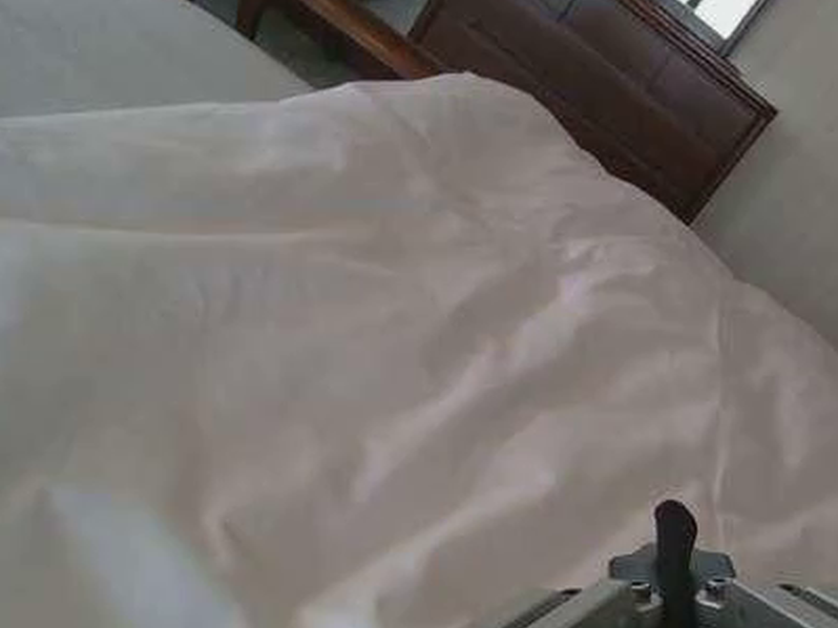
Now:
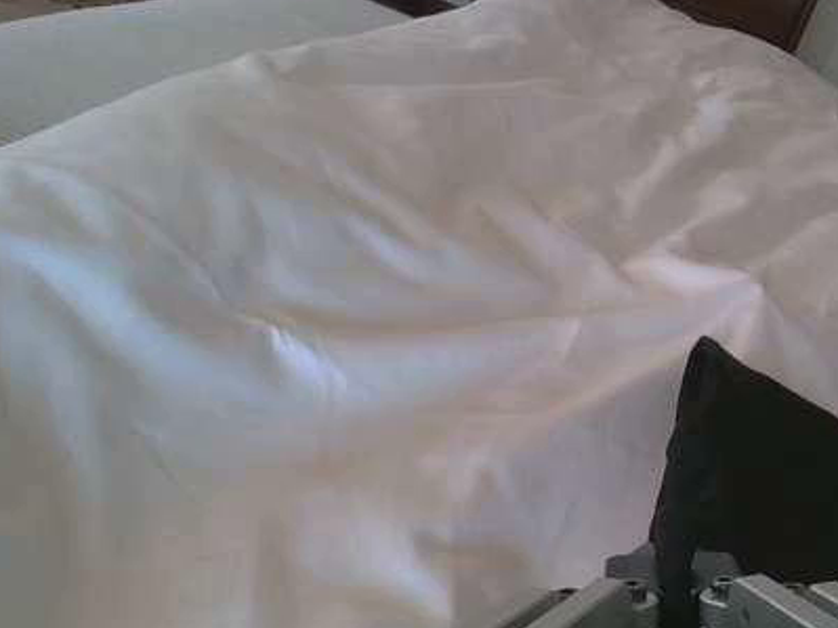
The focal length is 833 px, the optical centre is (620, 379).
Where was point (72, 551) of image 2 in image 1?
out of view
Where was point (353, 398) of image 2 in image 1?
out of view
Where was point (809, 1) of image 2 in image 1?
[728, 164]
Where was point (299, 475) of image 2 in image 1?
out of view
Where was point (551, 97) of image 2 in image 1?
[336, 263]
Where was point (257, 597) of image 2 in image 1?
out of view
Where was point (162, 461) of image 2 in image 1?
out of view
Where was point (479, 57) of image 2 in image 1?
[254, 184]
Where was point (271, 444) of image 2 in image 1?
out of view
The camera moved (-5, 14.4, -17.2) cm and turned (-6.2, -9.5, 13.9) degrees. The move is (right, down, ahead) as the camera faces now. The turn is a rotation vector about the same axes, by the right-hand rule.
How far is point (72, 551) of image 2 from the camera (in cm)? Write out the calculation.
Match in image 1: out of view, so can't triangulate
Depth by eye ≈ 22.7 cm
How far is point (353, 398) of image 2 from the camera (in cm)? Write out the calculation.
Match in image 1: out of view, so can't triangulate
Depth by eye ≈ 32.3 cm
